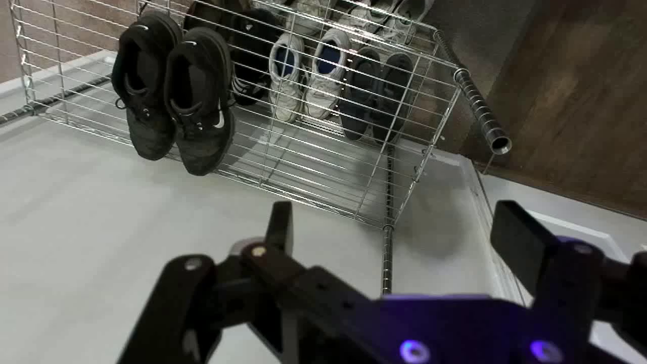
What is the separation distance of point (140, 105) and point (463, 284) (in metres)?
0.582

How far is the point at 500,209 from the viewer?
0.157 m

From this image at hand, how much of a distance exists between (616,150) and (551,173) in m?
0.170

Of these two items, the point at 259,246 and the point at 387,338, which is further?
the point at 259,246

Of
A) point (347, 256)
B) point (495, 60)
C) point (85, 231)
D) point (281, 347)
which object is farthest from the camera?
point (495, 60)

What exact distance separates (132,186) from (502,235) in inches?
23.54

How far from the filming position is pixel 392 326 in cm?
7.6

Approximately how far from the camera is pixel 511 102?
104.6 centimetres

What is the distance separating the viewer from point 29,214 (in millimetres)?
503

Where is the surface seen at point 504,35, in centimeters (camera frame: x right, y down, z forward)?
(45.4, -37.7, 94.5)

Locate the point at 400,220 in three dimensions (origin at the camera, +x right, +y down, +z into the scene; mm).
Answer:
(148, 73, 733)

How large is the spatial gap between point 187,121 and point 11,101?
0.421 m

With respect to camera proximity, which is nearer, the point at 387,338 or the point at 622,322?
the point at 387,338

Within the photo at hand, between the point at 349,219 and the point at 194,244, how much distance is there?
10.98 inches

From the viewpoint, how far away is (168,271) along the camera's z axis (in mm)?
105

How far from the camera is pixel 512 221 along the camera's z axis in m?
0.148

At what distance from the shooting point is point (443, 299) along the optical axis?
97mm

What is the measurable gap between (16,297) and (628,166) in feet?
4.590

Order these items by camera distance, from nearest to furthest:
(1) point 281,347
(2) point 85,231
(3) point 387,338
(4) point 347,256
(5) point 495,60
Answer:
(3) point 387,338, (1) point 281,347, (2) point 85,231, (4) point 347,256, (5) point 495,60

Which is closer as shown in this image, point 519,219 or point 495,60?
point 519,219

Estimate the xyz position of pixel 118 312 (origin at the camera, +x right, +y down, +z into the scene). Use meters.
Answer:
(-0.234, 0.146, 0.419)

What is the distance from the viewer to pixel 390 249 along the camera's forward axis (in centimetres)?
63.3

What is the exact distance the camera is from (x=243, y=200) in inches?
25.65
